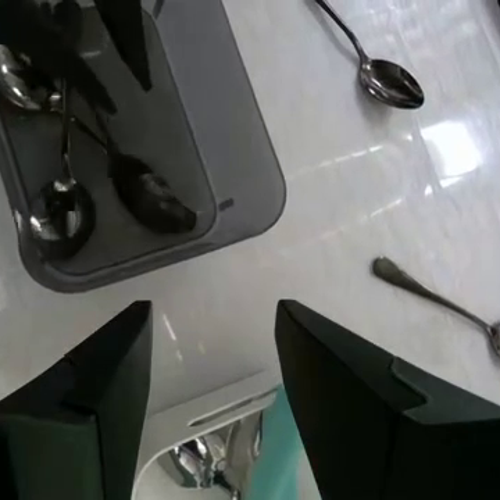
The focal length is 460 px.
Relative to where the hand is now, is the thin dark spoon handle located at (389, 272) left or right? Right
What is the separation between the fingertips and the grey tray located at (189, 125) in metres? Approximately 0.234m
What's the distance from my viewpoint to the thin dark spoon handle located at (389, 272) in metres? Approximately 0.343m
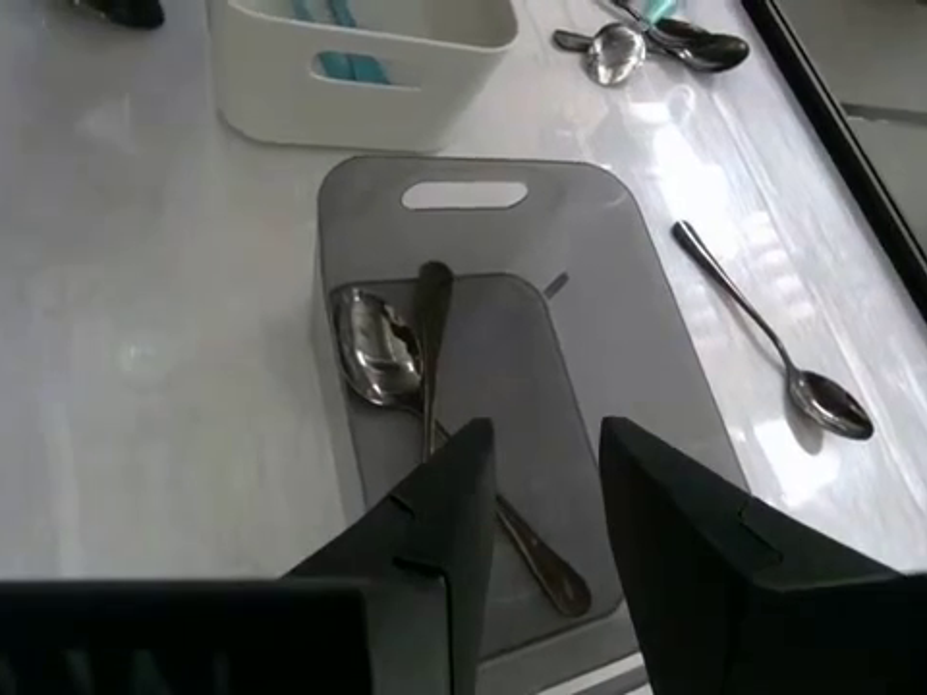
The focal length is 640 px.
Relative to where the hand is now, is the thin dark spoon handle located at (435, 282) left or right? Left
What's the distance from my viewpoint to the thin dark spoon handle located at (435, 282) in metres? Approximately 0.304m
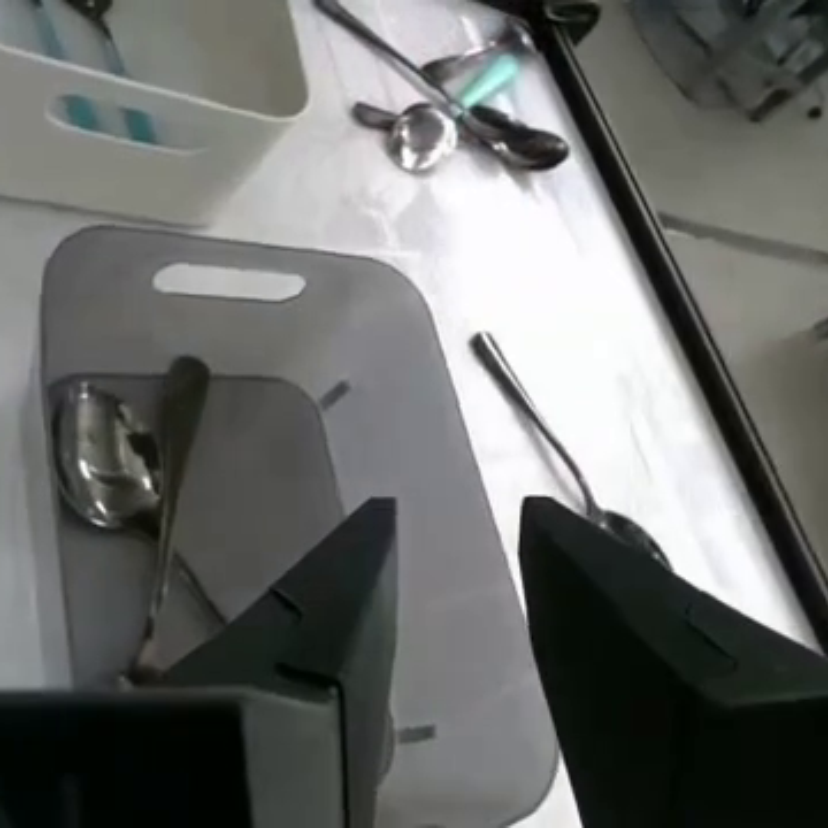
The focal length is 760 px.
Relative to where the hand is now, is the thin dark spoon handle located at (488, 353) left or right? Right
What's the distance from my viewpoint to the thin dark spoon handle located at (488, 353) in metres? Approximately 0.424m
